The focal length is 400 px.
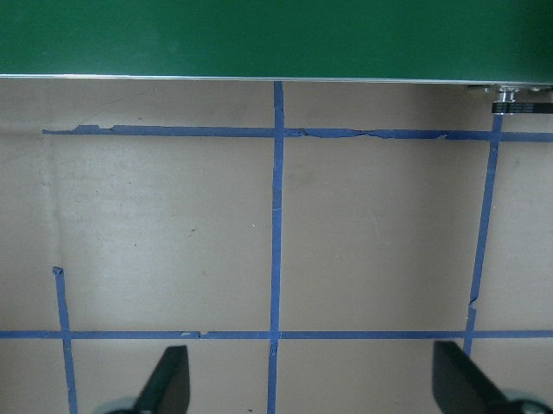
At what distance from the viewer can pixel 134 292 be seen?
47.1cm

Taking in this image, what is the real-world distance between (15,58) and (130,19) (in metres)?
0.105

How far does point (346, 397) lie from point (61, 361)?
35.6cm

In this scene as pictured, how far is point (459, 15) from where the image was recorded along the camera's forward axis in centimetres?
35.0

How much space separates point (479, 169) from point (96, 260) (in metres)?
0.451

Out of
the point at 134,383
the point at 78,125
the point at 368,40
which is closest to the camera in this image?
the point at 368,40

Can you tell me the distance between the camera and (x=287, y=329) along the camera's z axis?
0.487m

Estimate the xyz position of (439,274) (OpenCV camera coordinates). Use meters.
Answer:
(0.191, 0.082, 0.478)

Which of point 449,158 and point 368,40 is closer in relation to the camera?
point 368,40

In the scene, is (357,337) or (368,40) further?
(357,337)

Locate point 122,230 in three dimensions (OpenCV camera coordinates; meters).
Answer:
(-0.179, 0.028, 0.454)

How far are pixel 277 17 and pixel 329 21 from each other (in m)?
0.045

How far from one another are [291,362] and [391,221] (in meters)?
0.215

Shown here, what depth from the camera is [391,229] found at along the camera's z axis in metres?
0.464

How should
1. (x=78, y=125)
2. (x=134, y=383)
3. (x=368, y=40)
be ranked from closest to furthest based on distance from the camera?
(x=368, y=40) < (x=78, y=125) < (x=134, y=383)

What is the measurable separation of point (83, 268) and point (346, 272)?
0.307 metres

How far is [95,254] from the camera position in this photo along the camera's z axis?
45.9cm

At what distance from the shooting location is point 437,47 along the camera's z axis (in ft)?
1.158

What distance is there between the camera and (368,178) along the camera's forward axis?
45.0 cm

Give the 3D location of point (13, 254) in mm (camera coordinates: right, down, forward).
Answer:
(-306, 56, 456)

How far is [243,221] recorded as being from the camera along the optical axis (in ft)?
1.496

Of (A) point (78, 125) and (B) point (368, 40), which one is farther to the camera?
(A) point (78, 125)

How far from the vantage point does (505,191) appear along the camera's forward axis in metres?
0.458
